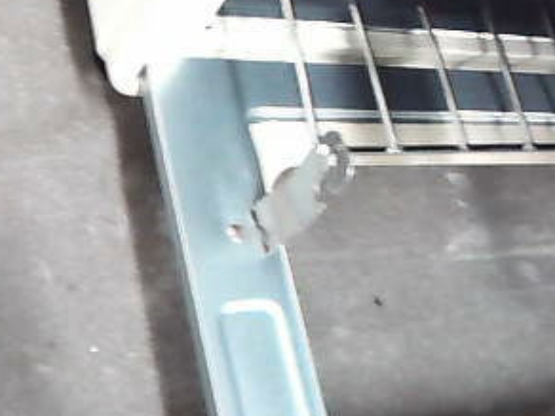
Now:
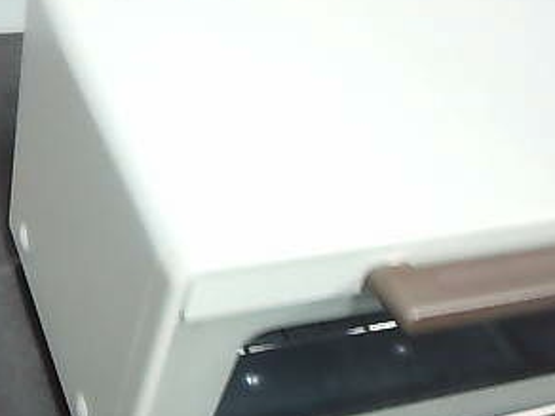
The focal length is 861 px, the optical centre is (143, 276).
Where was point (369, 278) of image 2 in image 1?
out of view
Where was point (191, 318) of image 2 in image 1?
out of view
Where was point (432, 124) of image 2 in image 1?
out of view
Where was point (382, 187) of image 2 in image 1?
out of view
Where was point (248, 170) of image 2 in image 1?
out of view
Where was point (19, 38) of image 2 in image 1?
out of view
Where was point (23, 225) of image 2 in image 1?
out of view
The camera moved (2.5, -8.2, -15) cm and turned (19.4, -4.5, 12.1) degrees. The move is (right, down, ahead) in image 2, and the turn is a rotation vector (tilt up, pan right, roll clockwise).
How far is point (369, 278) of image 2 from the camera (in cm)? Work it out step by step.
In image 1: out of view, so can't triangulate
Estimated depth ~ 32.4 cm
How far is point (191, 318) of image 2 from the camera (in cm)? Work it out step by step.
In image 1: out of view, so can't triangulate
Estimated depth ~ 30.8 cm
